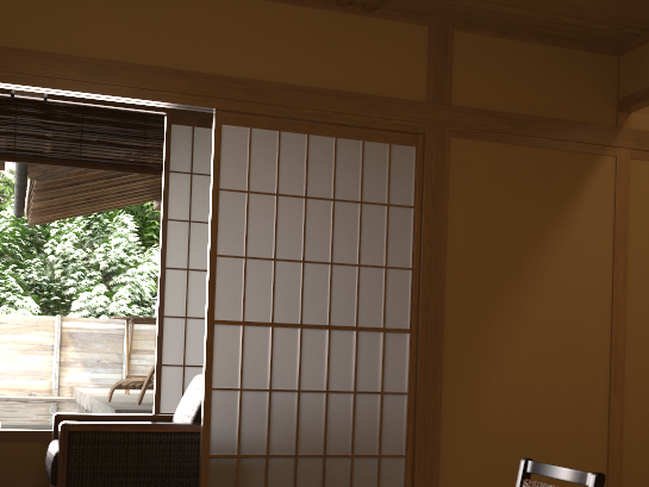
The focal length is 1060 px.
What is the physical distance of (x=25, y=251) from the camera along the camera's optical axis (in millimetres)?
17350

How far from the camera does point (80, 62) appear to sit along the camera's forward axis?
15.2 feet

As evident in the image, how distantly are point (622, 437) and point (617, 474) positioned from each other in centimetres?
19

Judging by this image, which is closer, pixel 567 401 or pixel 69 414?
pixel 567 401

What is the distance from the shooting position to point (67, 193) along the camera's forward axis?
31.3 ft

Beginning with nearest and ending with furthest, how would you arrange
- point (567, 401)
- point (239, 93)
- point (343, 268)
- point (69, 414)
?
point (239, 93) → point (567, 401) → point (69, 414) → point (343, 268)

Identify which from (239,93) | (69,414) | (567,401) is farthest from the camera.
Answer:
(69,414)

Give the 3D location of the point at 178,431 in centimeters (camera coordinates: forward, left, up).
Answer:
(494, 68, -88)

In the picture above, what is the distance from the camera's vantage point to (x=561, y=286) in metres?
5.18

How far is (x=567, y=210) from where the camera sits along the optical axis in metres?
5.23

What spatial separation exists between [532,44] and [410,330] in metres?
1.56

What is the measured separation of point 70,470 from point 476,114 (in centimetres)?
251

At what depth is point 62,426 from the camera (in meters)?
4.80

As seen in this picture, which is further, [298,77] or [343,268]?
[343,268]

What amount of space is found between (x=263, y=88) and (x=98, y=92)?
712 mm

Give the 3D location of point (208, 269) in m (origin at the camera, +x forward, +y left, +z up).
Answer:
(4.72, 0.50, -0.12)

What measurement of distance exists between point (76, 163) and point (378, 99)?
2.15m

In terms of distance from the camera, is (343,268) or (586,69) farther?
(343,268)

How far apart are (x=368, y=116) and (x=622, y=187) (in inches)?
54.6

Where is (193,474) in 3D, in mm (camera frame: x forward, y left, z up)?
(4940, 612, -1081)

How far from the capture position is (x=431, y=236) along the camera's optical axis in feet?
16.4

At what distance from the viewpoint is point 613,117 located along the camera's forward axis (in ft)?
17.6

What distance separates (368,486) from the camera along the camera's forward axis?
26.9 feet
